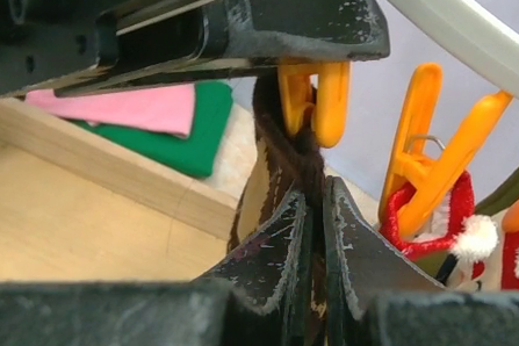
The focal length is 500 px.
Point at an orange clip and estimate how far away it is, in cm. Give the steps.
Location: (325, 106)
Edges: (281, 104), (347, 104)
Apparent size = 347 - 281 = 66 px
Actual size ≈ 2.0 cm
Distance from the camera = focal length × actual size / apparent size = 500 × 2.0 / 66 = 15.2 cm
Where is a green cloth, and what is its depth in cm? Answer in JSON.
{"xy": [185, 155], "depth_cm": 56.9}
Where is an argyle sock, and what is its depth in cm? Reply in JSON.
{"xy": [288, 168], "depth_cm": 14.5}
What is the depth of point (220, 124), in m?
0.64
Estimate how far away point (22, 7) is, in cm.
8.3
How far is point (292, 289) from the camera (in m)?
0.07
